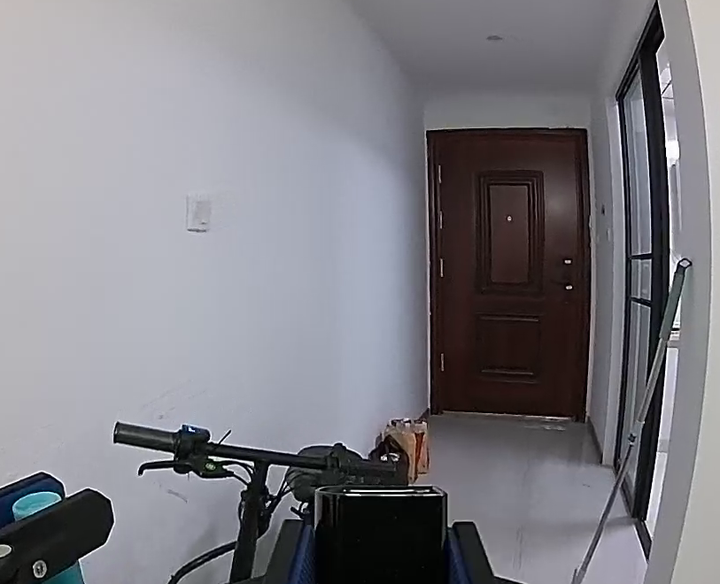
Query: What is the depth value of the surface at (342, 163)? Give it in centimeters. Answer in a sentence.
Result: Relative to the camera, the surface at (342, 163) sits at a depth of 232.0 cm.
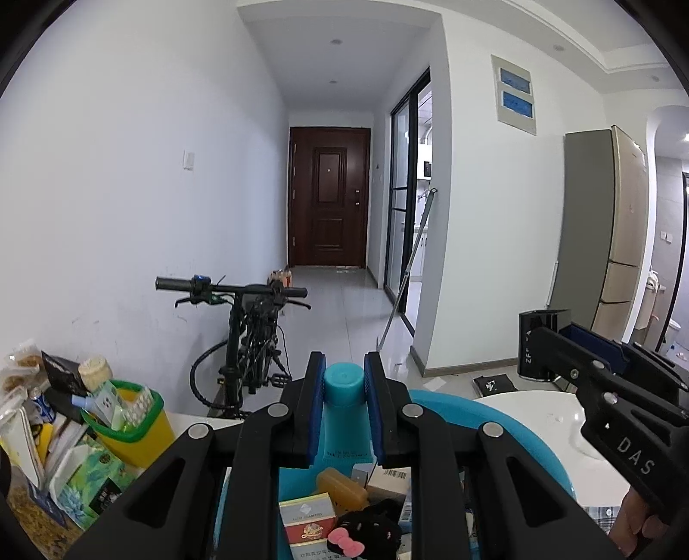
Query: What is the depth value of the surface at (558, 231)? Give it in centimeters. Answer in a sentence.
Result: Relative to the camera, the surface at (558, 231) sits at a depth of 133.7 cm.
